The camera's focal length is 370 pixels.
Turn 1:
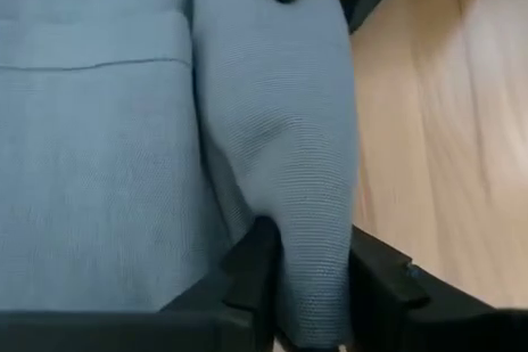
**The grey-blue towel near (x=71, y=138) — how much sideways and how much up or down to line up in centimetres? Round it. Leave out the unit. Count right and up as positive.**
(-7, 3)

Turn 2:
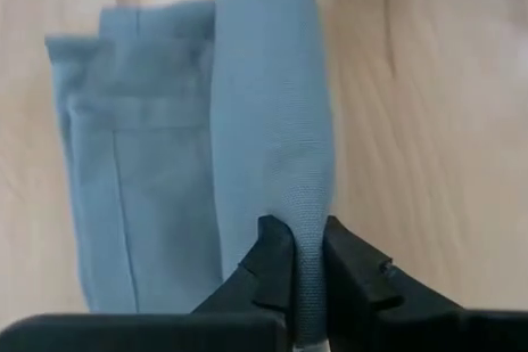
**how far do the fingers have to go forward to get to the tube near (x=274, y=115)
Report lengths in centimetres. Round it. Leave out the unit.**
1

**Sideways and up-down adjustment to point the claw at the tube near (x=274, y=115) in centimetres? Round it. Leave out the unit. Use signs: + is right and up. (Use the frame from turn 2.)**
(-1, 4)

